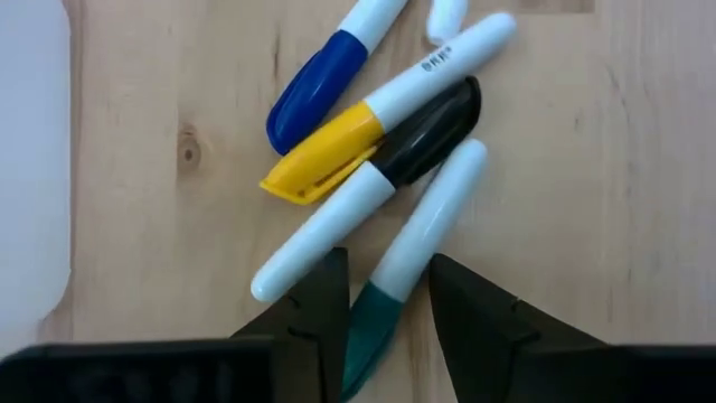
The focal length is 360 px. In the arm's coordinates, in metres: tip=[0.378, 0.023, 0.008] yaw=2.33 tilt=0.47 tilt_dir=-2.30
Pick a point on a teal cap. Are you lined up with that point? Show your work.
Teal cap: pixel (376, 325)
Going straight down, the gripper lands at: (394, 267)
Error right in the image ≈ -0.005 m
Error up in the image ≈ -0.014 m
Image right, in the arm's axes = (cos(yaw), sin(yaw)) = (cos(2.33), sin(2.33)) = (-0.688, 0.725)
Image up, in the arm's axes = (-sin(yaw), cos(yaw)) = (-0.725, -0.688)
Move = error right · image right + error up · image up = -0.005 · (-0.688, 0.725) + (-0.014) · (-0.725, -0.688) = (0.014, 0.006) m
New position = tip + move = (0.378, 0.023) + (0.014, 0.006) = (0.392, 0.029) m
Length of the move = √(0.014² + 0.006²) = 0.015 m
Lined up (within 0.02 m)? 0.015 < 0.02, so yes
